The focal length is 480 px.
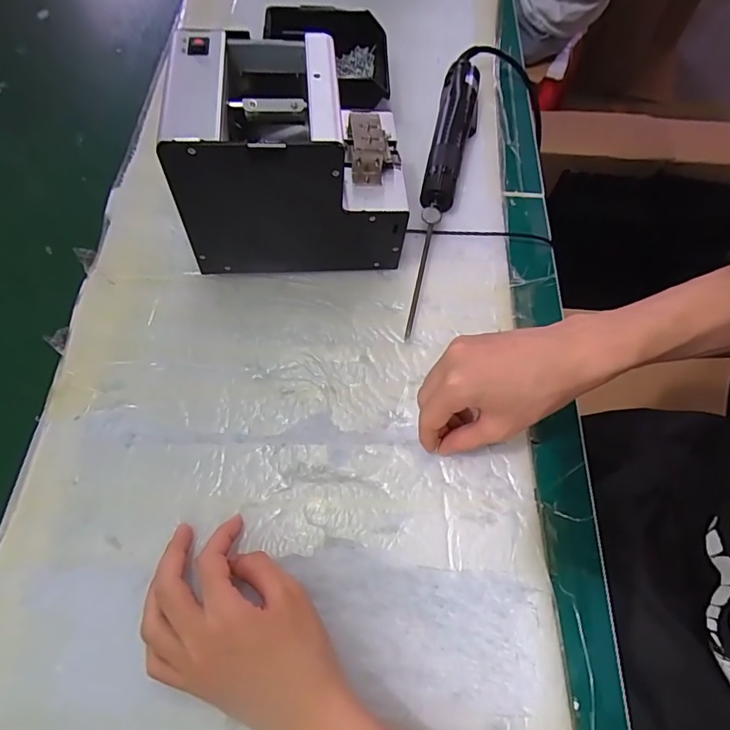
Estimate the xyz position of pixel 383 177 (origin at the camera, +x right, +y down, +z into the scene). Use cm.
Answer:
(1.5, -15.7, 40.0)

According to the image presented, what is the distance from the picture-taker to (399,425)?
1.266 ft

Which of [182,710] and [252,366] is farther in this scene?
[252,366]

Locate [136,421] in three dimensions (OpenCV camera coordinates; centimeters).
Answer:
(-18.0, 4.4, 37.7)

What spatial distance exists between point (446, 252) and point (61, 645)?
16.87 inches

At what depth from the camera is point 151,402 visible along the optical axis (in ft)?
1.262

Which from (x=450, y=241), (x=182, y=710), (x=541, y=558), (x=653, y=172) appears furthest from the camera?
(x=653, y=172)

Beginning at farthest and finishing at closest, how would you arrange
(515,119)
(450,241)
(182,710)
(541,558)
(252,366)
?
(515,119) → (450,241) → (252,366) → (541,558) → (182,710)

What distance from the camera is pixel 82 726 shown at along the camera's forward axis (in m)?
0.288

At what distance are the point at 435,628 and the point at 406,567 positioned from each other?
4.2 cm

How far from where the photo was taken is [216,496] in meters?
0.354

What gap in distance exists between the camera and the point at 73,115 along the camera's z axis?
571mm

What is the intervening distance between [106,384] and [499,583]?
33.8cm

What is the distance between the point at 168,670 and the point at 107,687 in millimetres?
49

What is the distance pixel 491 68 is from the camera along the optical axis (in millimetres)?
576

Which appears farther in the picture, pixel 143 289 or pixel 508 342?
pixel 143 289

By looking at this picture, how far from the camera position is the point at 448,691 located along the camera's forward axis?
305 mm

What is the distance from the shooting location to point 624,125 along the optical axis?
1087 mm

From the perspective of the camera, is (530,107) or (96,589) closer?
(96,589)

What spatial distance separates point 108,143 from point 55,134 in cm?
8.6

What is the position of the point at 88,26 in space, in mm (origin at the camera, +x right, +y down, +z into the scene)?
(-376, -461, 652)

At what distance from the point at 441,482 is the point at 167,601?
20.0 centimetres

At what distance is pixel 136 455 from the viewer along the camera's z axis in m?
0.365
